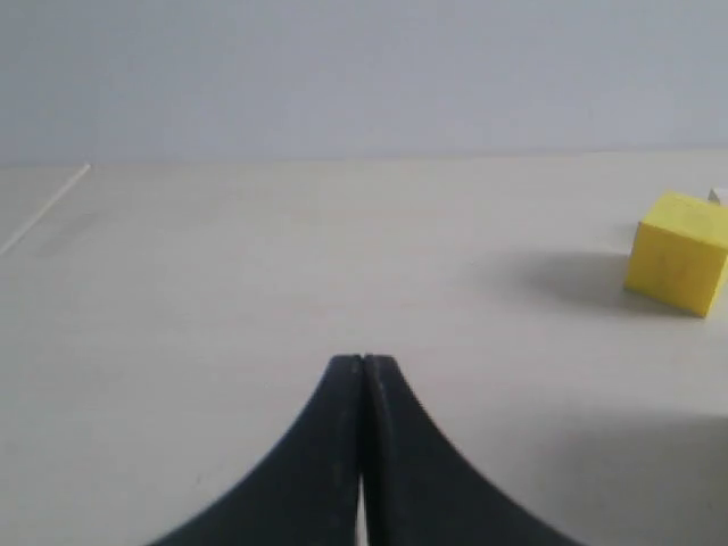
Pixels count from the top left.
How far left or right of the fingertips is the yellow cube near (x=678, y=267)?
Right 22.6 cm
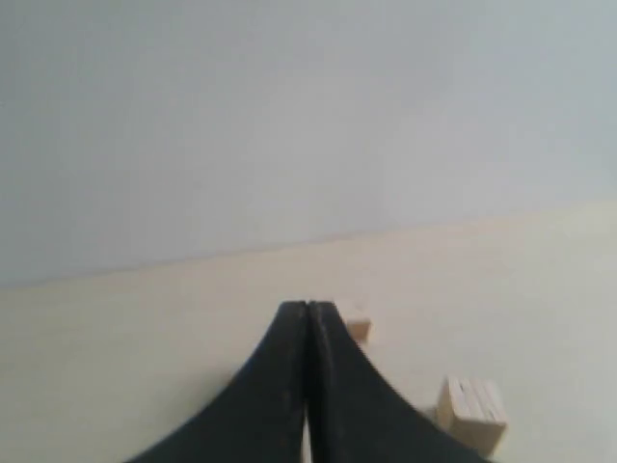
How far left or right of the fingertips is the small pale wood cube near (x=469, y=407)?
Right 14.8 cm
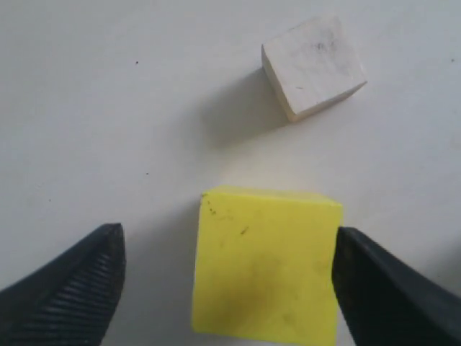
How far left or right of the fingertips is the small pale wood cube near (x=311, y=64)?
Right 3.7 cm
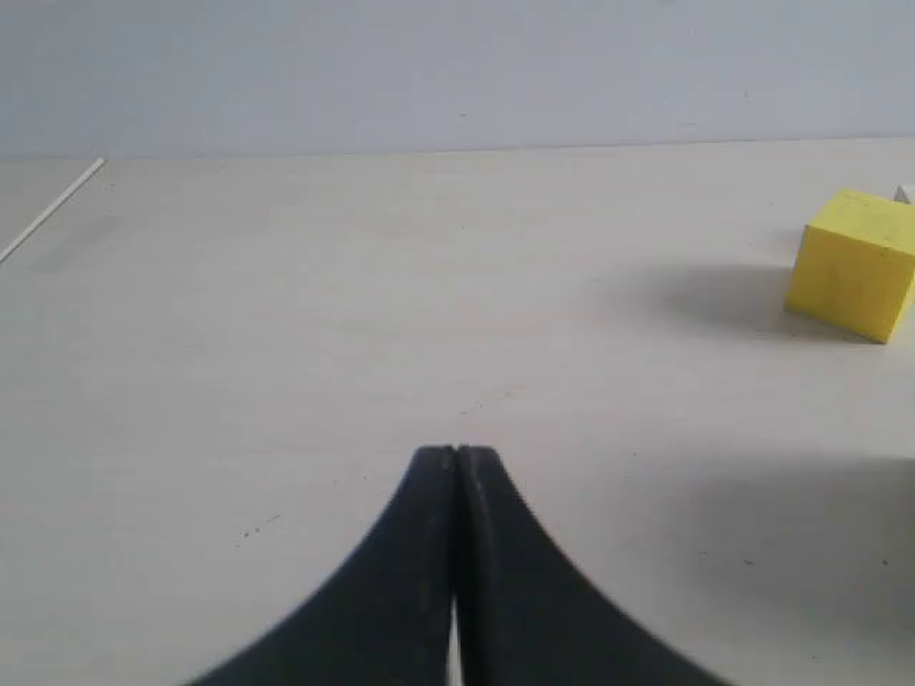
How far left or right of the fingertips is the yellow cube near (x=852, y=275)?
Right 22.3 cm
